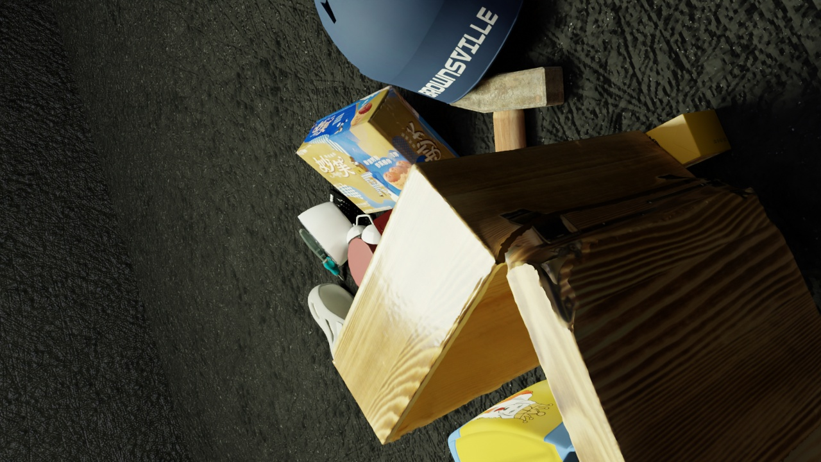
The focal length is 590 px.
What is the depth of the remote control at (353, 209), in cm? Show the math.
Edges: (329, 194), (371, 222)
Actual size across the view ≈ 9.3 cm
Size in the image = √((371 - 329)² + (222 - 194)²) = 50 px
Depth = focal length · actual size / size in the image = 590 · 9.3 / 50 = 109.7 cm
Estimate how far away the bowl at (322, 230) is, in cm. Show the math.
Edges: (302, 212), (345, 262)
Actual size across the view ≈ 11.6 cm
Size in the image = √((345 - 302)² + (262 - 212)²) = 66 px
Depth = focal length · actual size / size in the image = 590 · 11.6 / 66 = 103.7 cm
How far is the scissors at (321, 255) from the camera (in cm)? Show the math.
Edges: (299, 229), (343, 279)
Actual size across the view ≈ 12.2 cm
Size in the image = √((343 - 299)² + (279 - 229)²) = 67 px
Depth = focal length · actual size / size in the image = 590 · 12.2 / 67 = 107.4 cm
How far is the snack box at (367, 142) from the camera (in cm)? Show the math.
Edges: (318, 120), (395, 203)
Actual size across the view ≈ 16.3 cm
Size in the image = √((395 - 318)² + (203 - 120)²) = 113 px
Depth = focal length · actual size / size in the image = 590 · 16.3 / 113 = 85.1 cm
